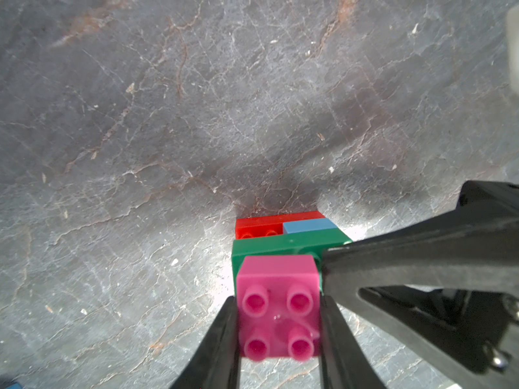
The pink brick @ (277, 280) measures three centimetres across.
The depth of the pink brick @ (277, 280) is eight centimetres.
